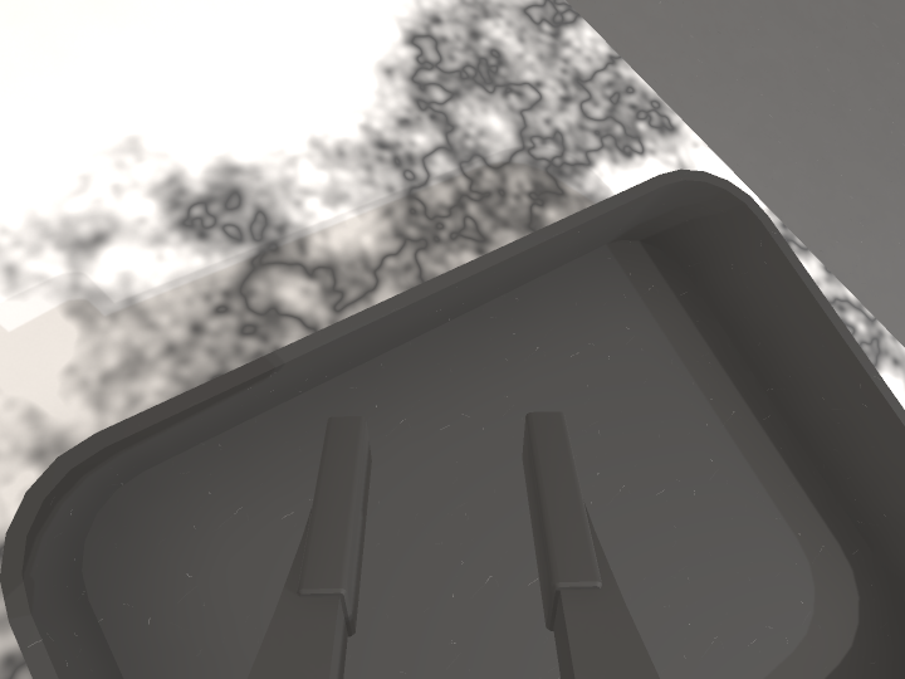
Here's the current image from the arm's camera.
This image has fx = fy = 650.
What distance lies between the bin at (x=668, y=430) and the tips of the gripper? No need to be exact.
~15 cm
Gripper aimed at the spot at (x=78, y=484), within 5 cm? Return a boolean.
false
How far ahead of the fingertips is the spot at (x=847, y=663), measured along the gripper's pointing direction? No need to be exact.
~2 cm
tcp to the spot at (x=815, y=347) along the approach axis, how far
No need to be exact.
~9 cm
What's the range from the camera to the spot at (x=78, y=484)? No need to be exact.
~17 cm
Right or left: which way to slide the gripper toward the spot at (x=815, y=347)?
right
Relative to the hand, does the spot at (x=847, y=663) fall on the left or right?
right
